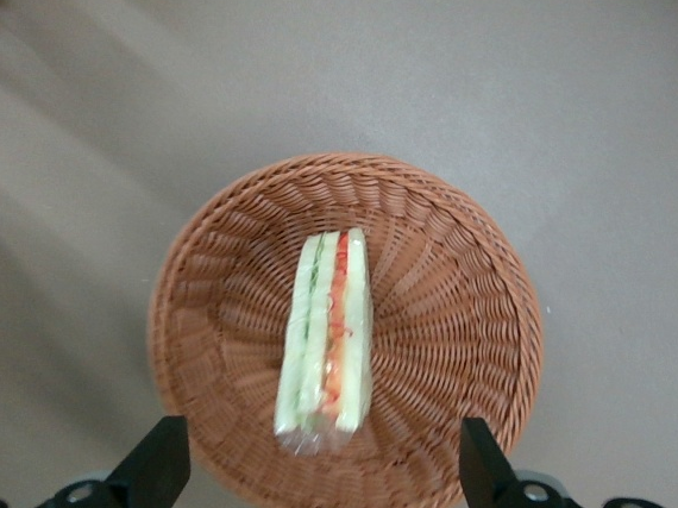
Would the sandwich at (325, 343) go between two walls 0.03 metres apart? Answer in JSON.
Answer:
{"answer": false}
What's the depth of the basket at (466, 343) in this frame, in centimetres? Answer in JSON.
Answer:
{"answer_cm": 37.7}
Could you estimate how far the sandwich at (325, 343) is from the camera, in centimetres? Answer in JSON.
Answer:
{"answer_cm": 29.1}
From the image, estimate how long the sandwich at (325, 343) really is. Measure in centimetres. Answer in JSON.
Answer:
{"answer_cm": 15.6}
